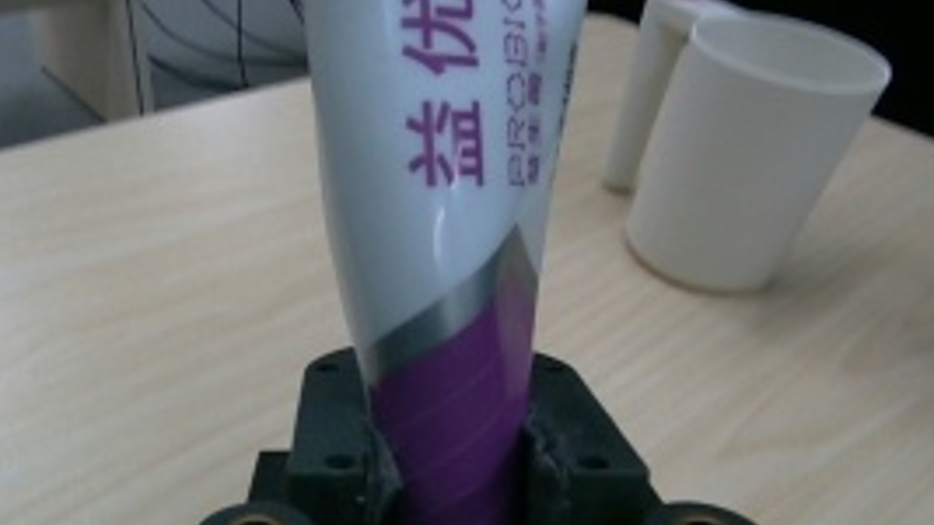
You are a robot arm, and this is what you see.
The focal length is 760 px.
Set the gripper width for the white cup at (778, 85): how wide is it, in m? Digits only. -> 0.07
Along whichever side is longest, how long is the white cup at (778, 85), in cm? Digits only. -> 12
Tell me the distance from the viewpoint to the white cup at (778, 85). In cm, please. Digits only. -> 27
